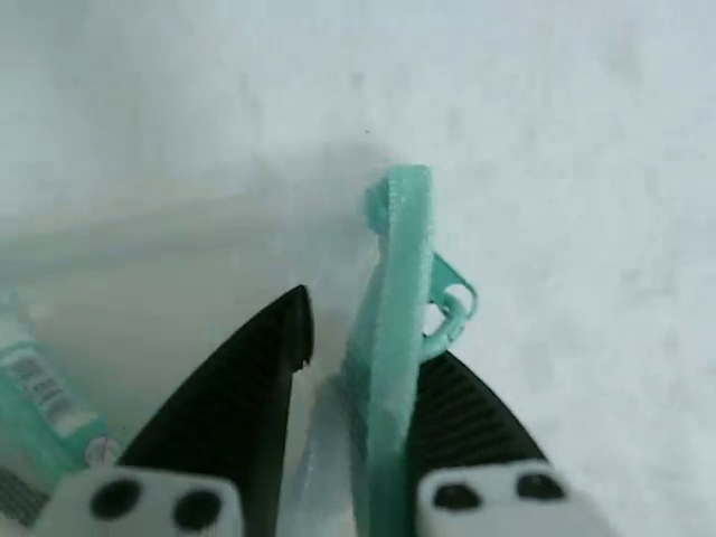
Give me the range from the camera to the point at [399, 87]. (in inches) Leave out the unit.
6

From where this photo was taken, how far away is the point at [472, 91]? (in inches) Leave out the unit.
6

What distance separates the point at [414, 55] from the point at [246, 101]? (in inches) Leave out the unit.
2

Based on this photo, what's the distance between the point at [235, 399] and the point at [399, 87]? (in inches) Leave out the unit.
4

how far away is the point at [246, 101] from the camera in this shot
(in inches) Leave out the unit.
6

